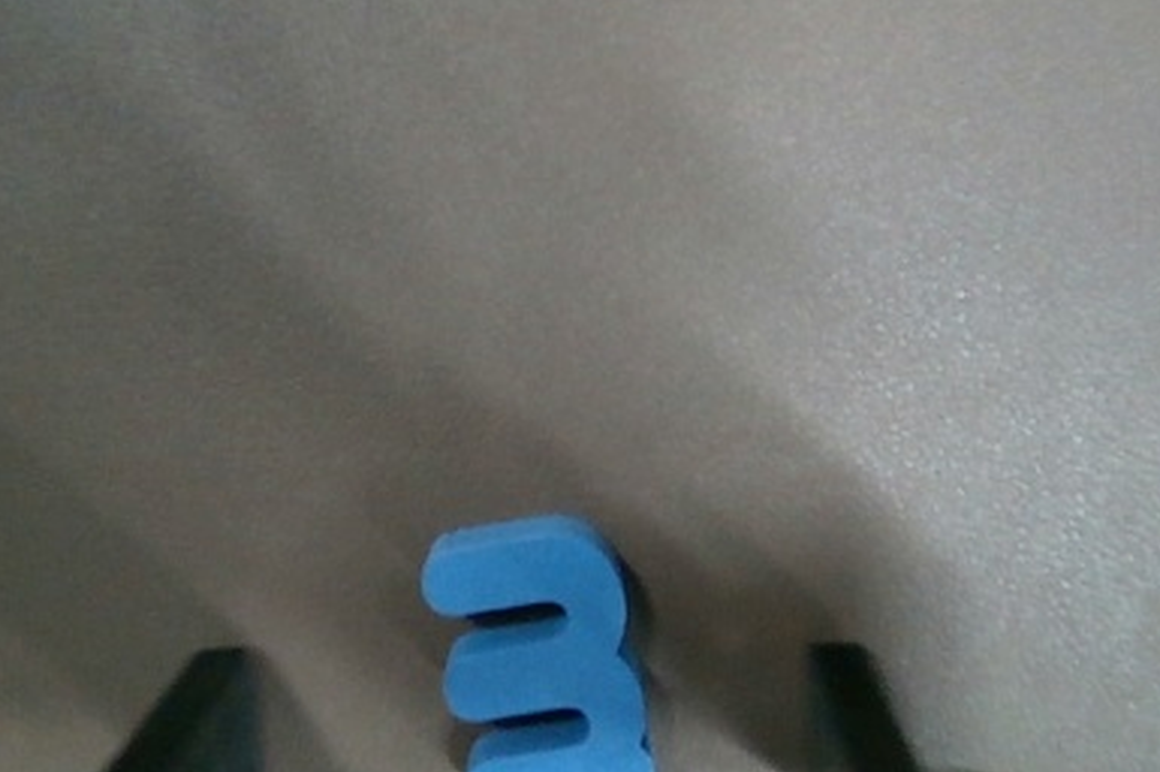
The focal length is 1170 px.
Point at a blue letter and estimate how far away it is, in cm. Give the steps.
Position in the image: (537, 713)
Edge pixels: (445, 684), (636, 655)
Apparent size = √((636 − 445)² + (684 − 655)²) = 193 px
Physical size ≈ 2.3 cm
Depth = focal length × physical size / apparent size = 1170 × 2.3 / 193 = 13.9 cm
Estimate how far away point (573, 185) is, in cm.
14.4
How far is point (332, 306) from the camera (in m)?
0.14
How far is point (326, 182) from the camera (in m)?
0.14
